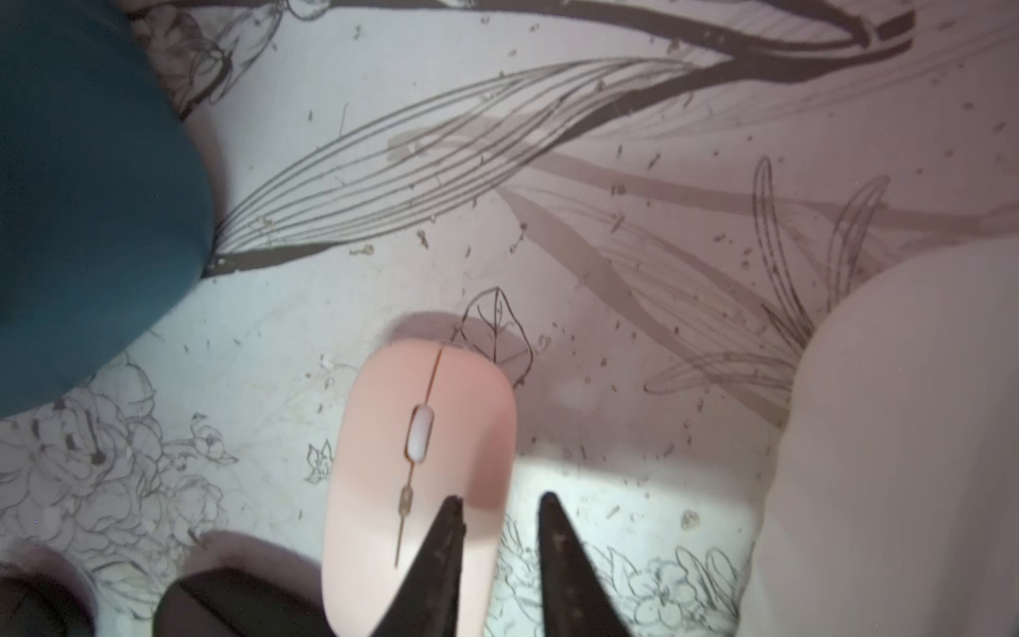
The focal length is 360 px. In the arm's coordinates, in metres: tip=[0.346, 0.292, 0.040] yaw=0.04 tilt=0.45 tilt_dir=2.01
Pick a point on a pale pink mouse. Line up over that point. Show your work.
Pale pink mouse: pixel (419, 474)
Going straight down, the gripper lands at: (510, 494)
Offset right in the picture ≈ -0.026 m
Offset up in the picture ≈ 0.007 m
Picture right, in the arm's axes = (cos(yaw), sin(yaw)) = (cos(0.04), sin(0.04)) = (0.999, 0.040)
Picture up, in the arm's axes = (-sin(yaw), cos(yaw)) = (-0.040, 0.999)
Move = offset right × picture right + offset up × picture up = -0.026 × (0.999, 0.040) + 0.007 × (-0.040, 0.999) = (-0.026, 0.006) m
Goal = tip + move = (0.346, 0.292) + (-0.026, 0.006) = (0.320, 0.298) m
Length of the move = √((-0.026)² + 0.006²) = 0.027 m
Lined up before the move (within 0.02 m)? 0.027 ≥ 0.02, so no
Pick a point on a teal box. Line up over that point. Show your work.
Teal box: pixel (83, 194)
Going straight down, the gripper lands at: (510, 494)
Offset right in the picture ≈ -0.112 m
Offset up in the picture ≈ 0.081 m
Picture right, in the arm's axes = (cos(yaw), sin(yaw)) = (cos(0.04), sin(0.04)) = (0.999, 0.040)
Picture up, in the arm's axes = (-sin(yaw), cos(yaw)) = (-0.040, 0.999)
Move = offset right × picture right + offset up × picture up = -0.112 × (0.999, 0.040) + 0.081 × (-0.040, 0.999) = (-0.115, 0.076) m
Goal = tip + move = (0.346, 0.292) + (-0.115, 0.076) = (0.231, 0.368) m
Length of the move = √((-0.115)² + 0.076²) = 0.138 m
Lined up before the move (within 0.02 m)? 0.138 ≥ 0.02, so no
